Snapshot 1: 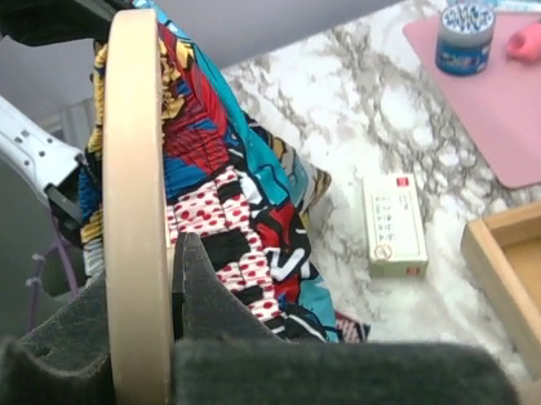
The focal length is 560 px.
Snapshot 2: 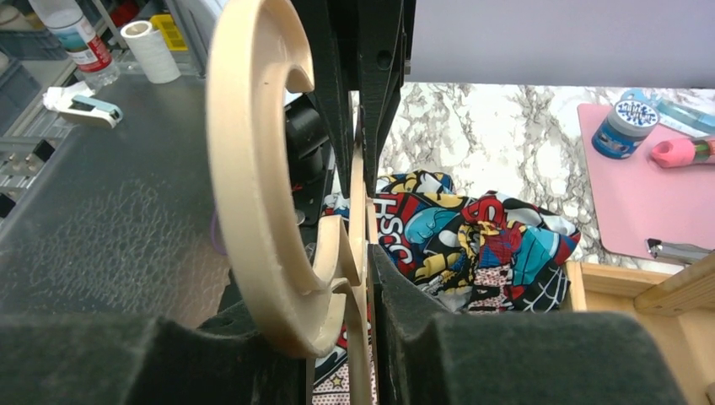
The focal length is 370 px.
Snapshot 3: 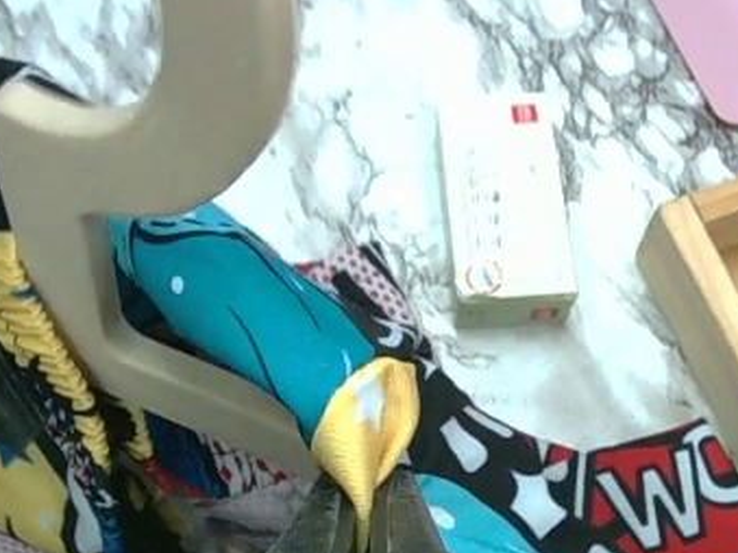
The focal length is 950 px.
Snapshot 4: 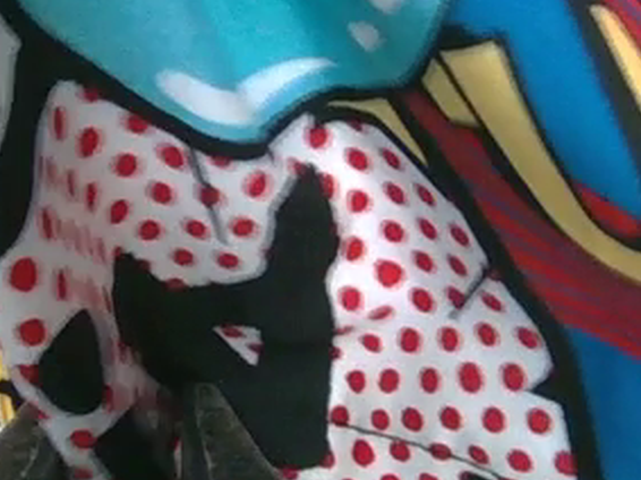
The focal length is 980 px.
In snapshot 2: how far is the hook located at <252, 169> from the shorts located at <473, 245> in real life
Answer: About 41.7 centimeters, straight-line.
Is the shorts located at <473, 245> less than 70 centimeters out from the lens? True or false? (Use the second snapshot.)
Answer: True.
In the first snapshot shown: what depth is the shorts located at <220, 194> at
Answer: The camera is 22.6 centimeters from the shorts located at <220, 194>.
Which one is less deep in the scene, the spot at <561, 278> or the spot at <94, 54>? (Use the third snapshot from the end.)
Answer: The spot at <561, 278> is nearer the lens.
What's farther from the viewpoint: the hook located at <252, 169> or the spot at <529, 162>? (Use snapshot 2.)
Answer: The farther one is the spot at <529, 162>.
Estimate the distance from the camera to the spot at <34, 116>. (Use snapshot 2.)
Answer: Looks like 186.5 centimeters.
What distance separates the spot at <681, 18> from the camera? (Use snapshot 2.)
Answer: It's about 62.5 centimeters away.
